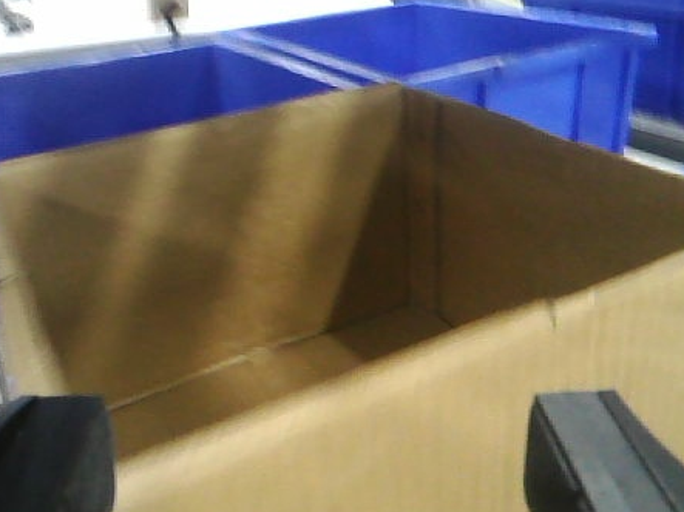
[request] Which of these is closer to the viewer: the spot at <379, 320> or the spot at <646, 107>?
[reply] The spot at <379, 320>
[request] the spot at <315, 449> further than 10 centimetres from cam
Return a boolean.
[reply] True
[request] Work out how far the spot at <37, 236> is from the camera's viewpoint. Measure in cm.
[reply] About 47.5 centimetres
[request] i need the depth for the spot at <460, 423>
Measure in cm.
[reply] About 25.5 centimetres
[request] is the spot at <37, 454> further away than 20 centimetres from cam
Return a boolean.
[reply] False
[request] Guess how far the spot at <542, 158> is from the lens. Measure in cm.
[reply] About 48.4 centimetres
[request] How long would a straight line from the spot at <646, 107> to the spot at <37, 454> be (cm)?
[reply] About 101.5 centimetres
